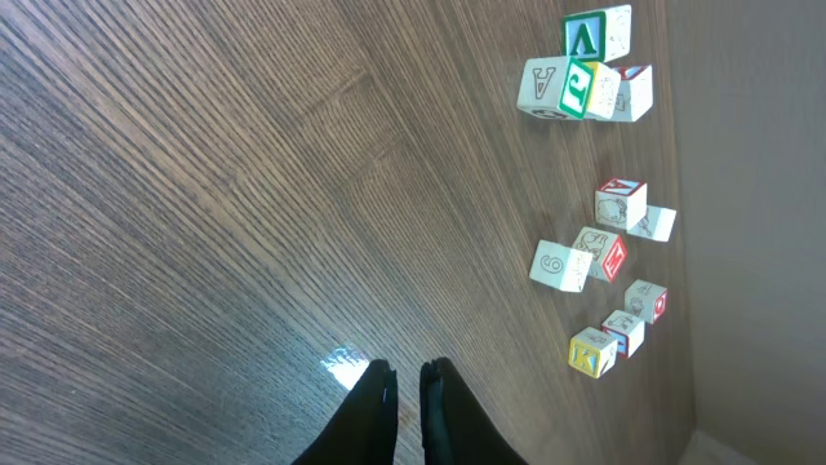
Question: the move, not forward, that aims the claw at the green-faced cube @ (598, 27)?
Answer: right 11.2 cm and up 7.3 cm

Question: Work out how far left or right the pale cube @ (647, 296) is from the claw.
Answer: right 23.7 cm

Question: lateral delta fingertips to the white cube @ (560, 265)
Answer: right 10.3 cm

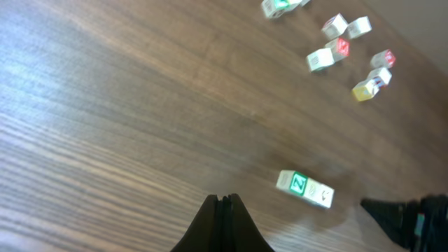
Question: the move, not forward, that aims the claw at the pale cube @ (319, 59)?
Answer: right 16.6 cm and up 0.3 cm

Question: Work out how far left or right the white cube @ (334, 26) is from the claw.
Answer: right 20.7 cm

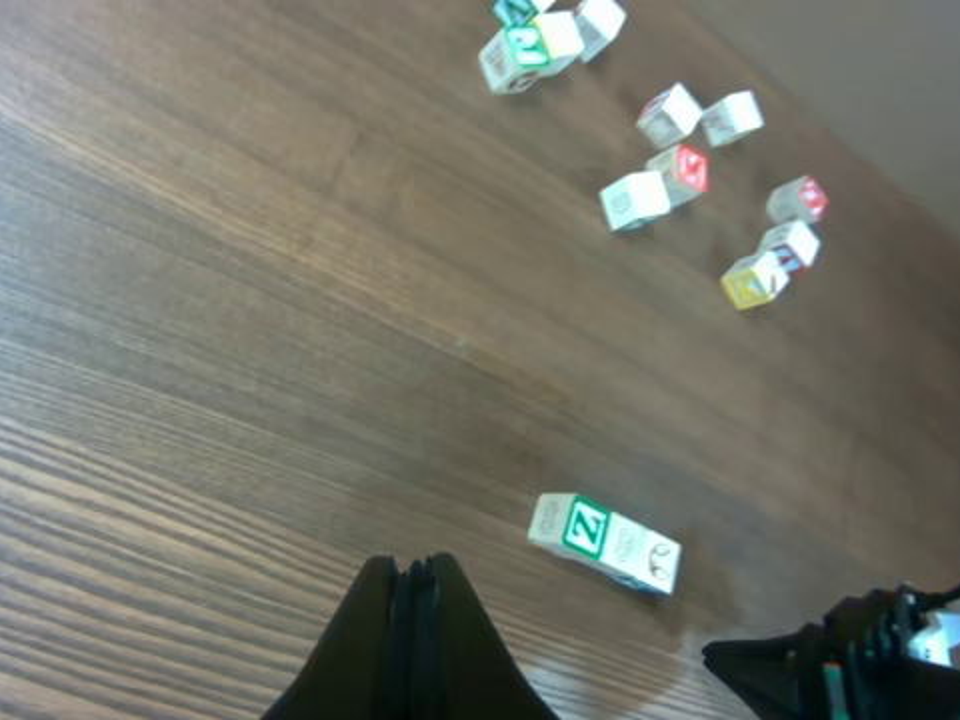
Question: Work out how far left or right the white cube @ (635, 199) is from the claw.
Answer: right 14.6 cm

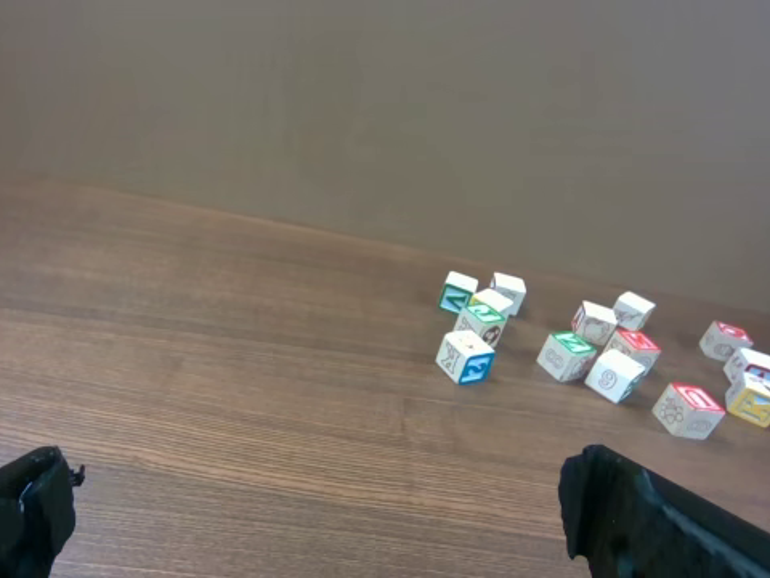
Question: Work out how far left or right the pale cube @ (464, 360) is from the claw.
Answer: right 10.8 cm

